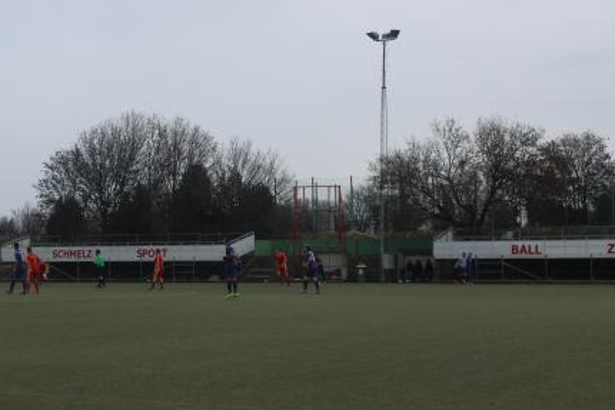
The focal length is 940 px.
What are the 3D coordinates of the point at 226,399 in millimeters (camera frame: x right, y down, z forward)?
(-763, 1835, 8910)

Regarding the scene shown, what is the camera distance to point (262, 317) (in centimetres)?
2028

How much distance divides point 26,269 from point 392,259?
26476 millimetres

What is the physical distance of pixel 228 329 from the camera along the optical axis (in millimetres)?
16929

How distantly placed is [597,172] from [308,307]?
179 ft

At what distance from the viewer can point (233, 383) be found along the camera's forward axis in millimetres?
9943

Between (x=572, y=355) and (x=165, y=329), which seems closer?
(x=572, y=355)

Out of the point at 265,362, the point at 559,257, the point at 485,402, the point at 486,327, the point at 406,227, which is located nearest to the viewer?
the point at 485,402

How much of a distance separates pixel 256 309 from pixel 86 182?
2311 inches

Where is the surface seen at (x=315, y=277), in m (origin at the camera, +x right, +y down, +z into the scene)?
(0.30, 2.75, 35.42)

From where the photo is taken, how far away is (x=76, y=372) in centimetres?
1091

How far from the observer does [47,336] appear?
15696 millimetres

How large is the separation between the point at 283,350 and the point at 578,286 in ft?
109

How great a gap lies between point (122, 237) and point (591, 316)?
5710 cm

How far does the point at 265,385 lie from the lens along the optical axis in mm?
9841

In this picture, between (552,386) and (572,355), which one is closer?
(552,386)

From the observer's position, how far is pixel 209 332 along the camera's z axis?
53.6 ft

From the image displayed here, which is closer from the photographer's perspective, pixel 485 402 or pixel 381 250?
pixel 485 402

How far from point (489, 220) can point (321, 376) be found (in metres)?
58.3

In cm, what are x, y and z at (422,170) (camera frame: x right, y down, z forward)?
(824, -246, 6701)

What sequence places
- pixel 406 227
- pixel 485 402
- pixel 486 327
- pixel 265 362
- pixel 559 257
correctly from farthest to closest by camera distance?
1. pixel 406 227
2. pixel 559 257
3. pixel 486 327
4. pixel 265 362
5. pixel 485 402

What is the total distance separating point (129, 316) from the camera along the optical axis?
20.9 metres

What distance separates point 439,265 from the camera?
5448cm
